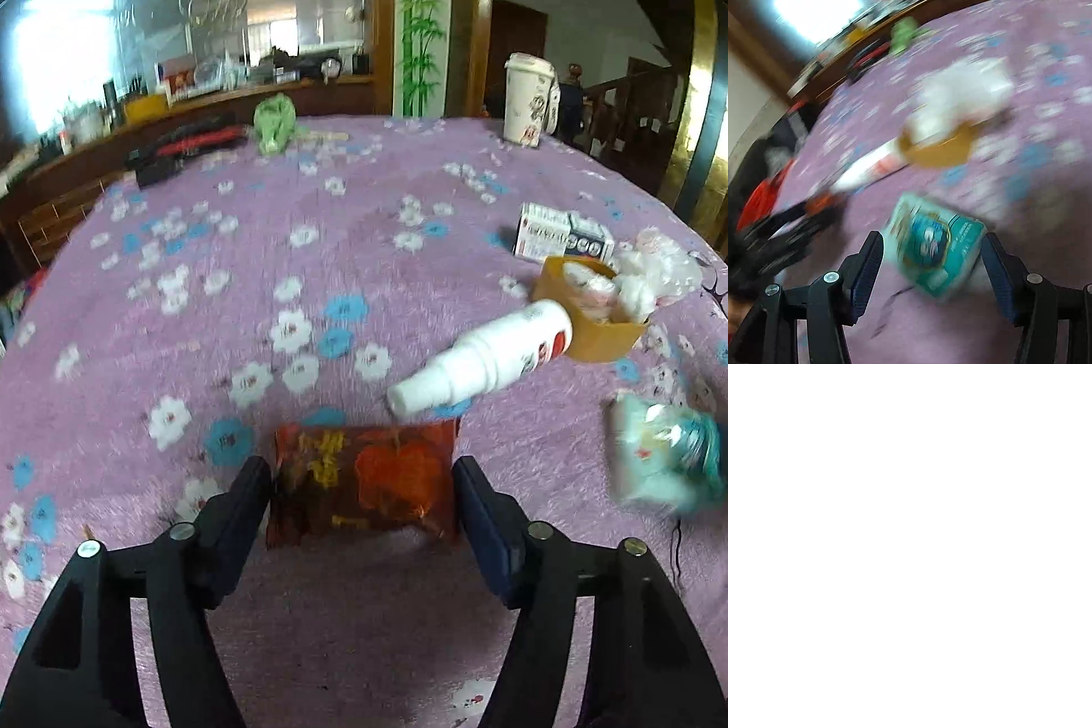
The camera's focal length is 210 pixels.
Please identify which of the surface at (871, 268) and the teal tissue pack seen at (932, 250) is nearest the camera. surface at (871, 268)
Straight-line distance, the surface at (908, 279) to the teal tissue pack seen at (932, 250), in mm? 34
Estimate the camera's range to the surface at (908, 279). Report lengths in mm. 149
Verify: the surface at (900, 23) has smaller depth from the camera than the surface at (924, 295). no
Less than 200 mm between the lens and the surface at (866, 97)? no
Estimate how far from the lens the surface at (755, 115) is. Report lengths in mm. 1359
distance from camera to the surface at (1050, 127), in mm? 144
